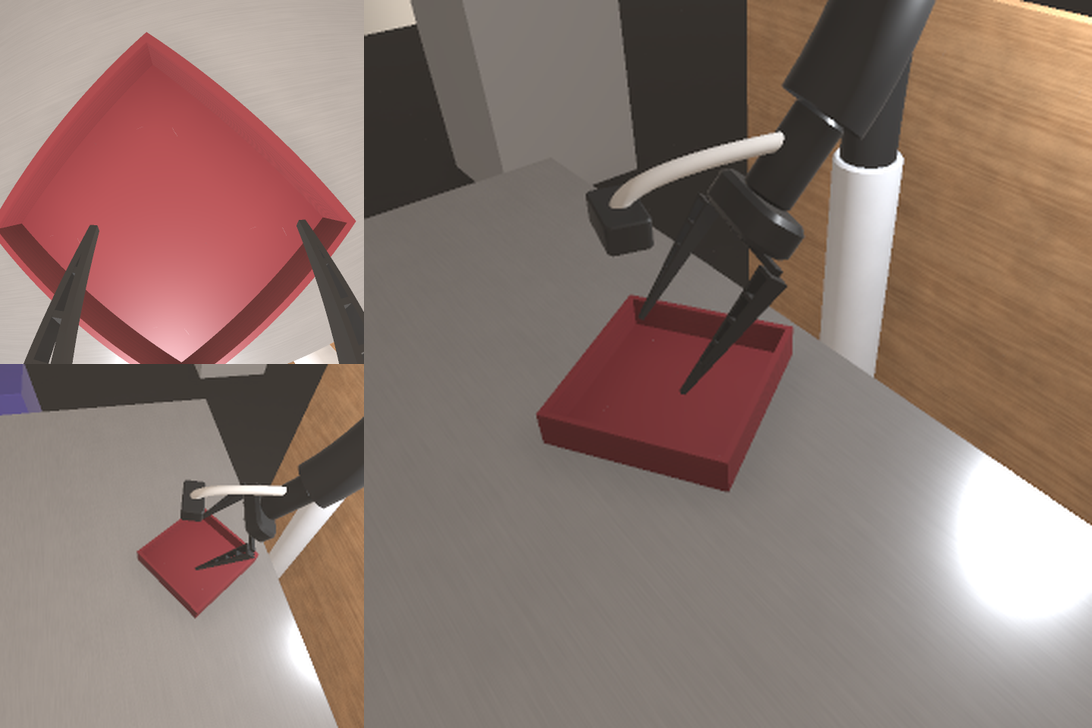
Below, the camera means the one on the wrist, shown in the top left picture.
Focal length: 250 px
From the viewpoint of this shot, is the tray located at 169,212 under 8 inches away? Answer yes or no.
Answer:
yes
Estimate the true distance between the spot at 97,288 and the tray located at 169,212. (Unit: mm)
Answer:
It's about 76 millimetres.
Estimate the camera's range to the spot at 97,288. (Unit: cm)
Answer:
Roughly 15.7 centimetres.
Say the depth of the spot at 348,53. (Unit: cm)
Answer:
Somewhere near 16.0 centimetres.
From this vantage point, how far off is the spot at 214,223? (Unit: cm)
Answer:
The depth is 15.6 centimetres.
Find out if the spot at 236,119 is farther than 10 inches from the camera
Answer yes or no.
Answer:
no
